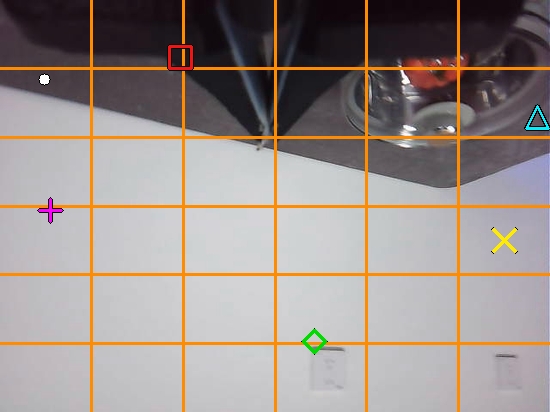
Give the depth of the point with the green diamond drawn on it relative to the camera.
~0.858 metres
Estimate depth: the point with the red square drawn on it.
~0.078 metres
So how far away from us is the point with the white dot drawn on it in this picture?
~0.720 metres
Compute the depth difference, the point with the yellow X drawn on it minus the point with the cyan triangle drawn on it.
~0.395 metres
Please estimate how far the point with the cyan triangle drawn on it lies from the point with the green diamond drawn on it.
~0.643 metres
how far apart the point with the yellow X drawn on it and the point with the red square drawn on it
~1.297 metres
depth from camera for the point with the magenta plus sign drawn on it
~0.728 metres
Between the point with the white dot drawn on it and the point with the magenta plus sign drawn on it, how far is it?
~0.244 metres
